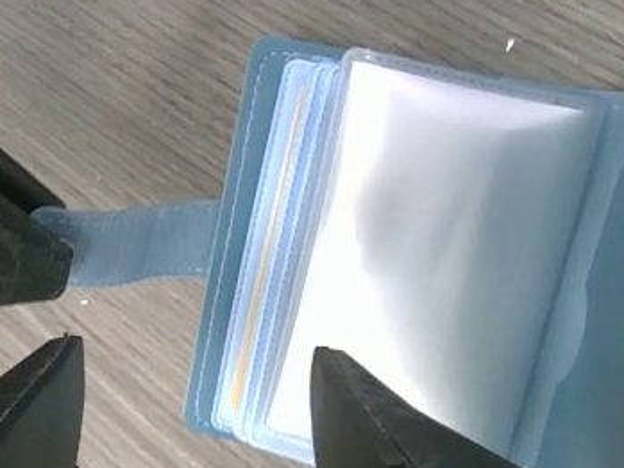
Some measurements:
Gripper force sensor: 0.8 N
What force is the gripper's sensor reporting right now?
0.8 N

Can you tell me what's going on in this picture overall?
A blue-teal holder with stitched edges and clear plastic sleeves lies open on a wood-grain surface. Black gripper parts reach in from the left and bottom edges, and the end of the holder's strap meets a dark part on the left.

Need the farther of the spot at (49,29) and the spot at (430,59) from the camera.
The spot at (49,29).

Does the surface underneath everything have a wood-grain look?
Yes, it has a brownish-grey wood-grain look.

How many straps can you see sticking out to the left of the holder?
Just one.

